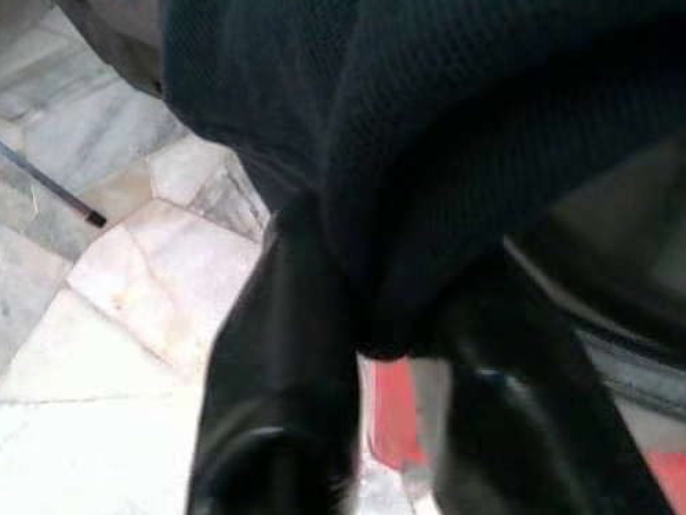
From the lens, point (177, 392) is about 83.5 centimetres away.
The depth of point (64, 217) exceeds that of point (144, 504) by 28.2 centimetres.
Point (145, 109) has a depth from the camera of 115.2 centimetres.
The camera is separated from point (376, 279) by 6.7 centimetres.
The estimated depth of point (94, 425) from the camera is 83.5 centimetres.
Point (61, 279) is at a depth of 97.9 centimetres.
